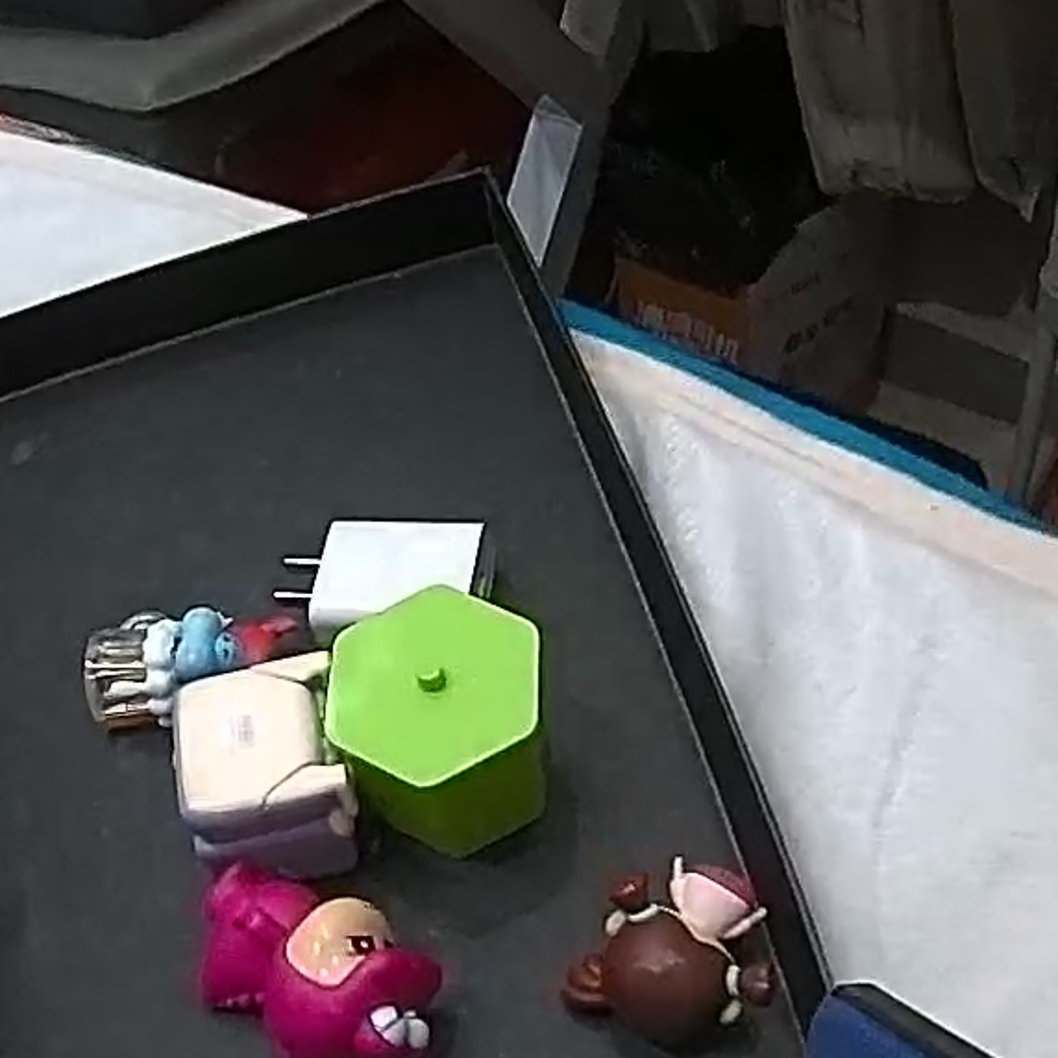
If the photo were rotated 180 degrees, which side would the pale lilac toy end up on, right or left?
right

To tow the pale lilac toy closer to the centre of the photo, which side of it should the rope be tied to, left or right?
right

